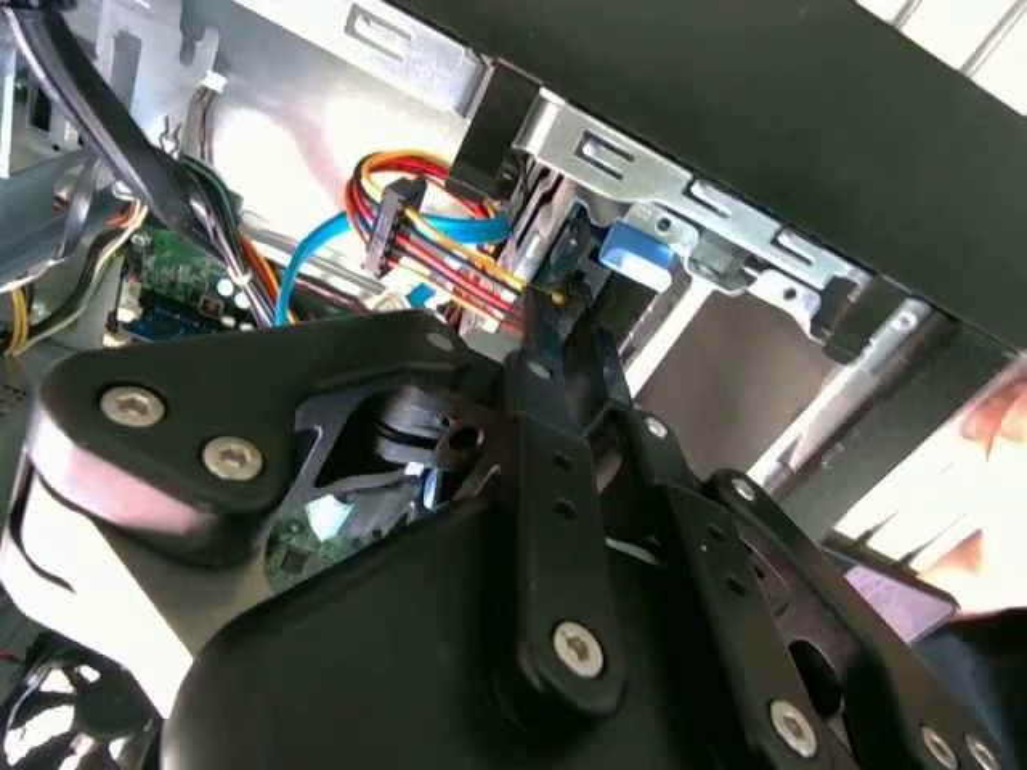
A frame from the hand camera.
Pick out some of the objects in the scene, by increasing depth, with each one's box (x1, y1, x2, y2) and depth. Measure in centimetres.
- silver metal bracket: [236, 0, 488, 117], 11.4 cm
- silver metal bracket: [515, 91, 870, 290], 12.3 cm
- blue plastic latch: [599, 221, 676, 292], 14.1 cm
- black wire connector: [364, 178, 427, 278], 14.9 cm
- black cable: [3, 3, 204, 244], 15.1 cm
- colorful wire bundle: [276, 151, 525, 326], 15.3 cm
- silver metal bracket: [96, 0, 220, 156], 21.3 cm
- black cable: [55, 157, 103, 263], 21.7 cm
- colorful wire bundle: [181, 157, 281, 327], 22.9 cm
- blue plastic latch: [408, 284, 435, 308], 26.7 cm
- black cable: [29, 229, 120, 338], 29.1 cm
- green circuit board: [132, 228, 226, 316], 30.3 cm

